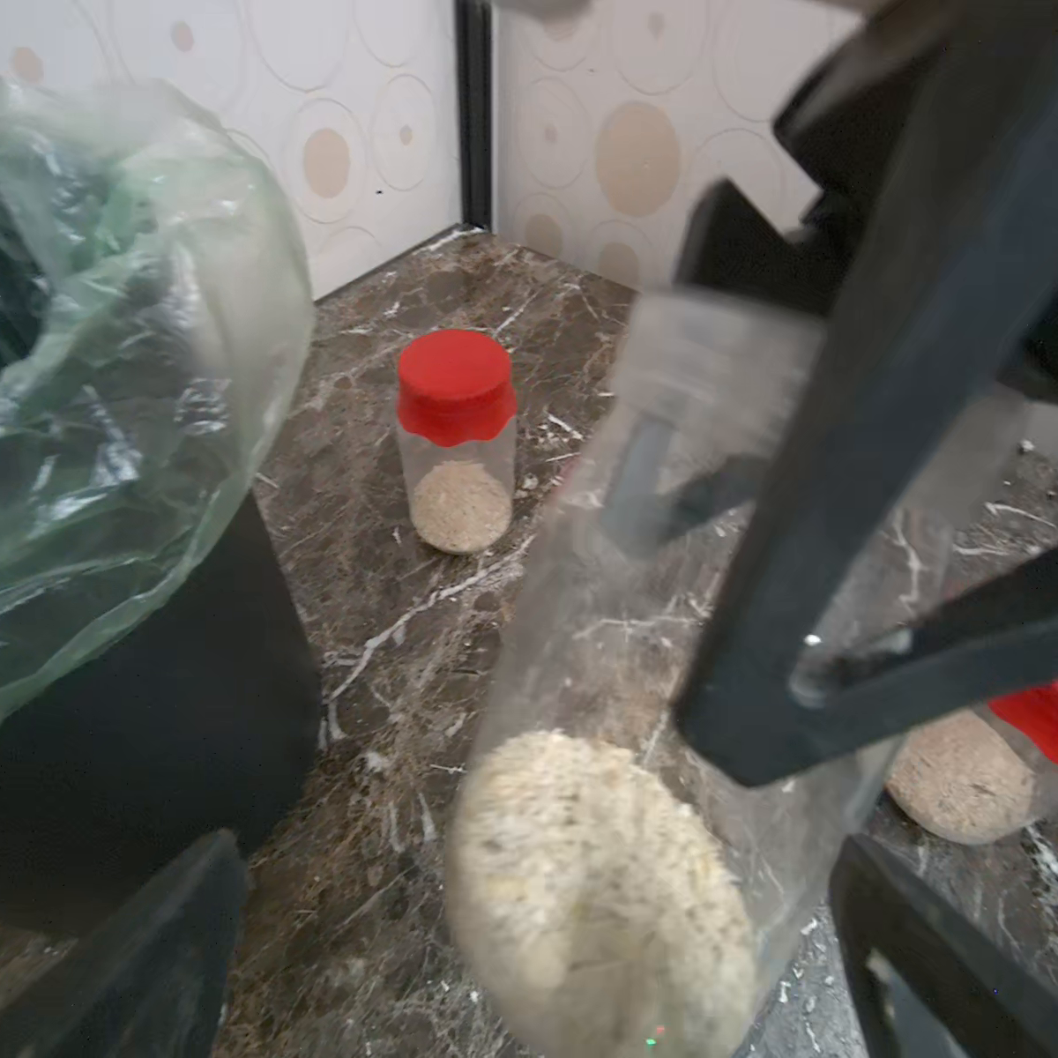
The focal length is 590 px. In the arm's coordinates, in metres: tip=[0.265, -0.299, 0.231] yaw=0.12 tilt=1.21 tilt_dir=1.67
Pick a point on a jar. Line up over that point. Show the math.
Jar: pixel (452, 365)
Going straight down, the gripper lands at: (535, 893)
Gap right in the picture ≈ -0.044 m
Gap up in the picture ≈ 0.261 m
Picture right, in the arm's axes = (cos(yaw), sin(yaw)) = (cos(0.12), sin(0.12)) = (0.993, 0.120)
Picture up, in the arm's axes = (-sin(yaw), cos(yaw)) = (-0.120, 0.993)
Move = gap right · picture right + gap up · picture up = -0.044 · (0.993, 0.120) + 0.261 · (-0.120, 0.993) = (-0.075, 0.254) m
Goal = tip + move = (0.265, -0.299) + (-0.075, 0.254) = (0.190, -0.045) m
Distance to move = √((-0.075)² + 0.254²) = 0.265 m
Already lined up (within 0.02 m)? 0.265 ≥ 0.02, so no
